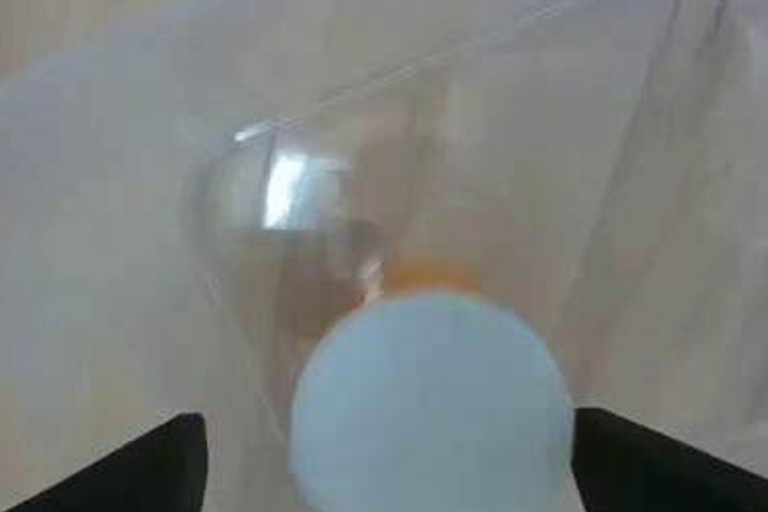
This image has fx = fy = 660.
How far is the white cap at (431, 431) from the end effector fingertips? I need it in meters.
0.018 meters.
